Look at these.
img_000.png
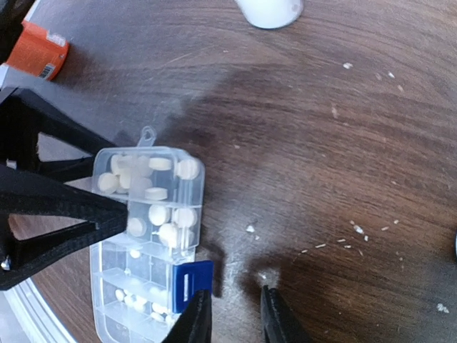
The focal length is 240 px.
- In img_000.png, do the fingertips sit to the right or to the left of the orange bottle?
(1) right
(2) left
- 1
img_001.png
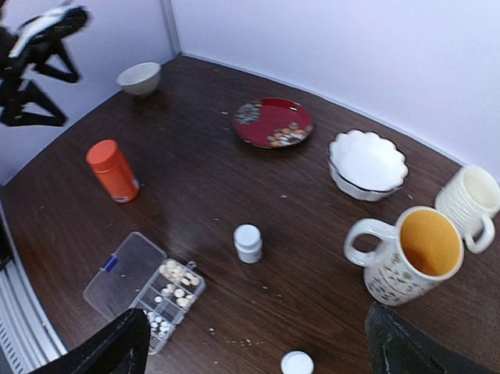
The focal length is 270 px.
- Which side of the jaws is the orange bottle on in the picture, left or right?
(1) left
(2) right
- 1
